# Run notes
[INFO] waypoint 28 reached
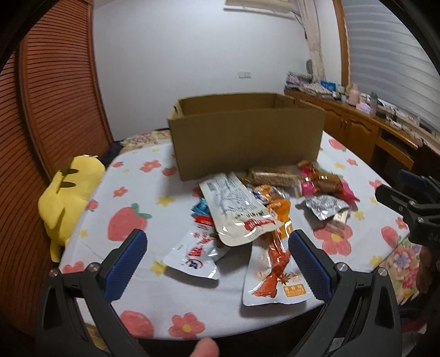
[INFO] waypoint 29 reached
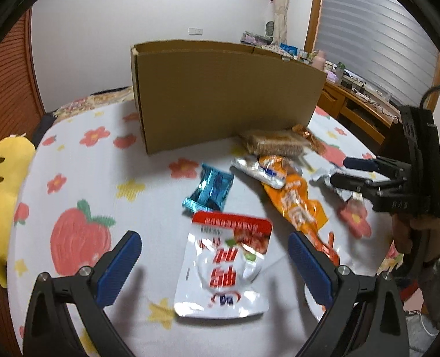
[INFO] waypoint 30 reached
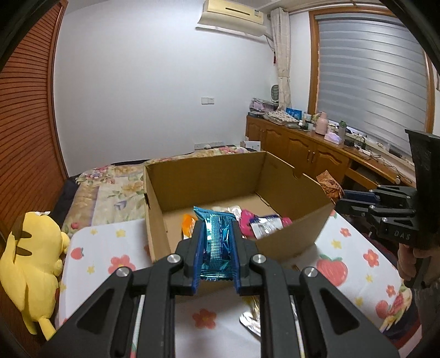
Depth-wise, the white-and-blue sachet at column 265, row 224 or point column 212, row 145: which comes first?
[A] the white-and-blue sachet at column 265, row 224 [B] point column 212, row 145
A

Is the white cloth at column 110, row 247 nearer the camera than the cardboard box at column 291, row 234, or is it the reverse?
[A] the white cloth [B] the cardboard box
B

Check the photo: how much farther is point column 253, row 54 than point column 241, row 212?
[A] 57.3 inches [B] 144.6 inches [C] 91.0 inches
A

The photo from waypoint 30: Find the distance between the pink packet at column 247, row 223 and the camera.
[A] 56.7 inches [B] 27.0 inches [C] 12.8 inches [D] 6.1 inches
C

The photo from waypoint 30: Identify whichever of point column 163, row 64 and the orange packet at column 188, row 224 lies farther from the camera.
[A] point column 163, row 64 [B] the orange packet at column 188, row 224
A

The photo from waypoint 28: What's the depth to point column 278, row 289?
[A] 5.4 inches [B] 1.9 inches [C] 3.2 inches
A

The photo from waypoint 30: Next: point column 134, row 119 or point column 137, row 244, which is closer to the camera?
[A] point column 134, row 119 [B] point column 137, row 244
B

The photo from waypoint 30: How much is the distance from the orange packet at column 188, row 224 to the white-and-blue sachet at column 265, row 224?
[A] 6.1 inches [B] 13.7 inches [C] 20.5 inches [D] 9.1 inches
A

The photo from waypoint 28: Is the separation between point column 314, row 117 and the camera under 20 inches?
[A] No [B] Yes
B

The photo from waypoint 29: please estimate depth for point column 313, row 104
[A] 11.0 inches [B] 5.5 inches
A

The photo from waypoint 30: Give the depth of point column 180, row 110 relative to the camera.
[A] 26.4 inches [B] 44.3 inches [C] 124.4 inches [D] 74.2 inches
D

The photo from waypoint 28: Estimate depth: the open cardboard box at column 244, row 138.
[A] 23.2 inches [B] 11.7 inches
B

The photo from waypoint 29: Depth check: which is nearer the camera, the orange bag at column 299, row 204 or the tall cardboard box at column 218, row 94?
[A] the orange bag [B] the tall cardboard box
A

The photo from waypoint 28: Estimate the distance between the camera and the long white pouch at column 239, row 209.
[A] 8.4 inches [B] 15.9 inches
A

